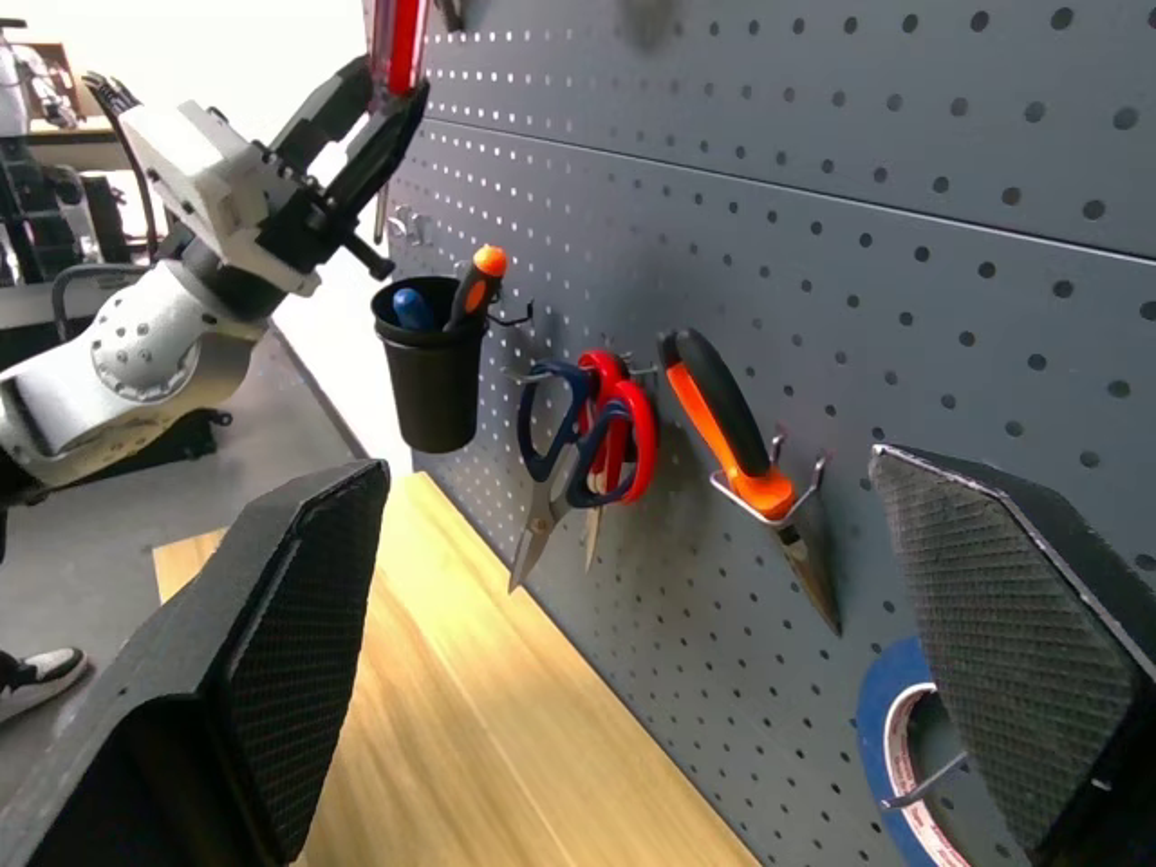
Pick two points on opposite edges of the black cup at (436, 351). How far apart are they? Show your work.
Real size ~ 12.6 cm
Edges: (418, 278), (460, 446)
Size in pixels = sqrt((460 - 418)**2 + (446 - 278)**2) = 173 px
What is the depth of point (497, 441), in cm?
65.0
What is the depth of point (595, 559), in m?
0.542
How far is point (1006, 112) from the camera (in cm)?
21.4
